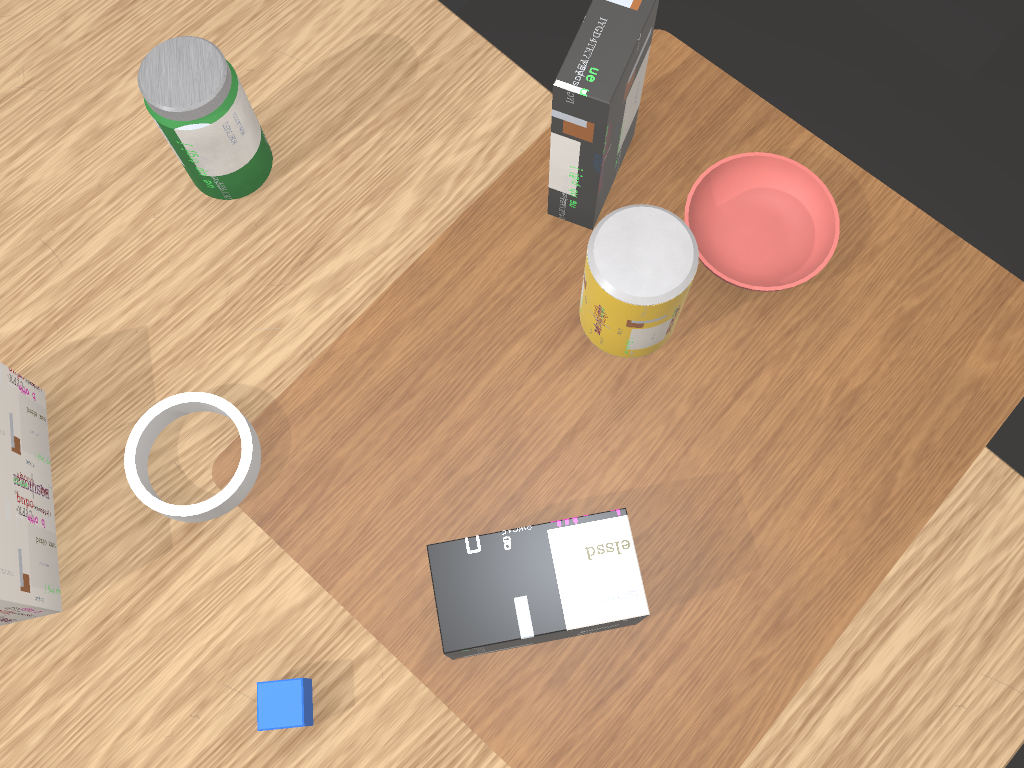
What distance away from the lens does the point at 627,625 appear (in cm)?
66.4

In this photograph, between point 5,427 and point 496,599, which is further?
point 5,427

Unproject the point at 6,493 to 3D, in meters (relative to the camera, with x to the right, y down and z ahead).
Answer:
(-0.332, 0.072, 0.639)

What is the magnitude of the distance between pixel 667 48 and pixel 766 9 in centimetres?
92.0

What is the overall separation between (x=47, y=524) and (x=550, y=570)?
14.28 inches

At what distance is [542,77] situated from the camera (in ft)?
5.214

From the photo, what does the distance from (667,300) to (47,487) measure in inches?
18.12

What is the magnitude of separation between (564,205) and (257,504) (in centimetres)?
32.1

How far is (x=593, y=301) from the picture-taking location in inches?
26.45

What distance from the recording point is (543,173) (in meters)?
0.786

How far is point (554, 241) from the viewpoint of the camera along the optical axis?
2.517 feet

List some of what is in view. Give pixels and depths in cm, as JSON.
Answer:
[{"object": "can", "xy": [636, 279], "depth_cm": 63.6}, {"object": "box", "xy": [536, 584], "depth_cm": 60.4}]

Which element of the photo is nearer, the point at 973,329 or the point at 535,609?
the point at 535,609

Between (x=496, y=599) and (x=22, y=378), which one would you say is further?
(x=22, y=378)

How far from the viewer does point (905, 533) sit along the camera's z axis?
0.691m

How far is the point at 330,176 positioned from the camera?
0.789 m

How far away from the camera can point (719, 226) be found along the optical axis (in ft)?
2.509

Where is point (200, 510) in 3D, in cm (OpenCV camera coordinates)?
(-21.7, 8.8, 67.9)
